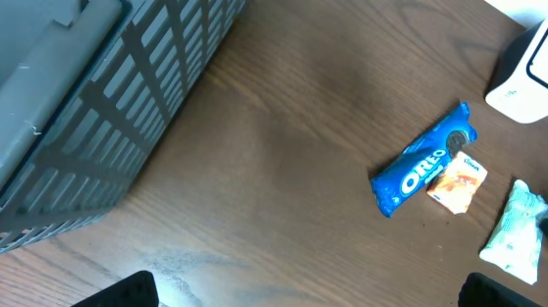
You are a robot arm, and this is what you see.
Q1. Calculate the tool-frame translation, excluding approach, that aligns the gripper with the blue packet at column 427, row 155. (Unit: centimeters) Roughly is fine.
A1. You'd move 16 cm to the right and 8 cm down.

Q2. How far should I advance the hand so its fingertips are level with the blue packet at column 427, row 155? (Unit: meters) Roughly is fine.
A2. Still 0.31 m.

